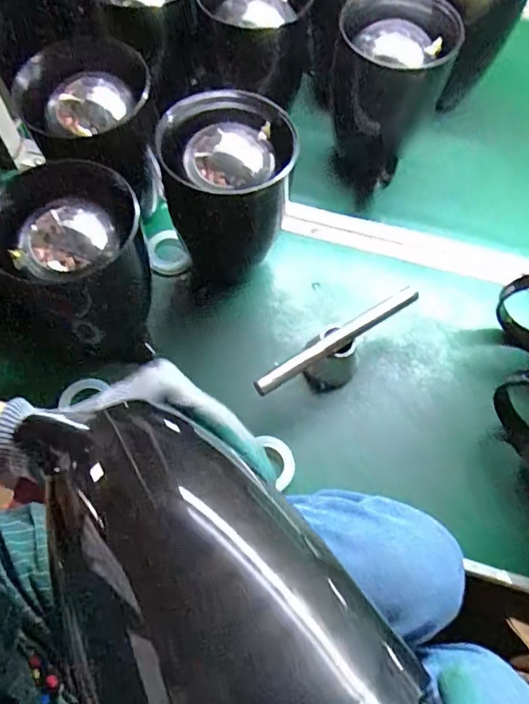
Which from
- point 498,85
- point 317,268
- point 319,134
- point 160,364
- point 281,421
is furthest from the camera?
point 498,85

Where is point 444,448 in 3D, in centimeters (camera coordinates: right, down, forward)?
(19.4, 10.5, 57.5)

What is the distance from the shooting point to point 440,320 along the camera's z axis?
61.5cm

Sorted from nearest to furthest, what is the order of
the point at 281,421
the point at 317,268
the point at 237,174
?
the point at 237,174 → the point at 281,421 → the point at 317,268

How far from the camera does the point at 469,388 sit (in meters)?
0.591

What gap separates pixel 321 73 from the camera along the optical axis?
25.92 inches

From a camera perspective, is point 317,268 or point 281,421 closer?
point 281,421

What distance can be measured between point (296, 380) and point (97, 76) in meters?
0.367

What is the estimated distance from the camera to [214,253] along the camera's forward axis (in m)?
0.587

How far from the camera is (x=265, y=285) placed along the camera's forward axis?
24.22 inches

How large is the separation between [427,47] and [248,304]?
350mm

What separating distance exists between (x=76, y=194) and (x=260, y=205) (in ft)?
0.569

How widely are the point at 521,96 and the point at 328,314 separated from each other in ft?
2.098

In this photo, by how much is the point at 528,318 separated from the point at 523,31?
53.2 centimetres

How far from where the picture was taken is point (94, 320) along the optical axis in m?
0.539

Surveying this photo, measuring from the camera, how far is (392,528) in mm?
413

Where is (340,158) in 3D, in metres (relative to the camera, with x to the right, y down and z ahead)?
(0.103, -0.264, 0.710)

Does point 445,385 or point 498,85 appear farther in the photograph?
point 498,85

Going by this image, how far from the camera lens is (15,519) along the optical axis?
0.457m

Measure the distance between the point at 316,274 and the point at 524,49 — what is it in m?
0.595

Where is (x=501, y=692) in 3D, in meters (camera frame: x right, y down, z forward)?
(0.152, 0.219, 0.348)

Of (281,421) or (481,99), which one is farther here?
(481,99)

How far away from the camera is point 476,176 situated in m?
1.059
